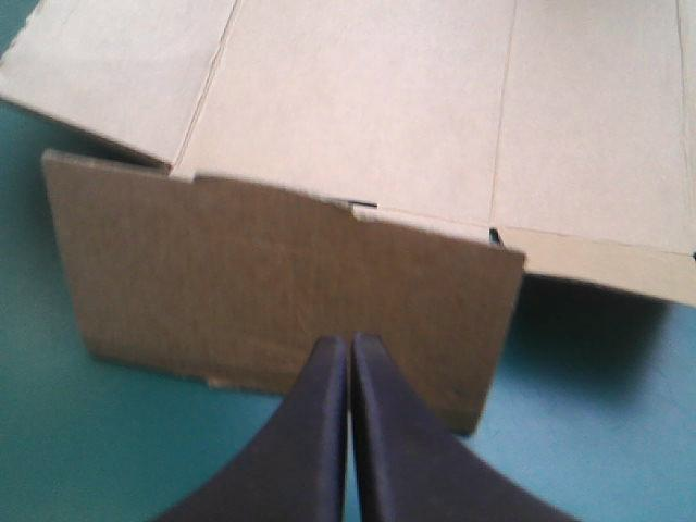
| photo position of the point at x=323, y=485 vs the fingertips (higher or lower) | lower |
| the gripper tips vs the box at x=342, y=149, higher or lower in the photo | lower |
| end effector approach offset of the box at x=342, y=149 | 20.1 cm |
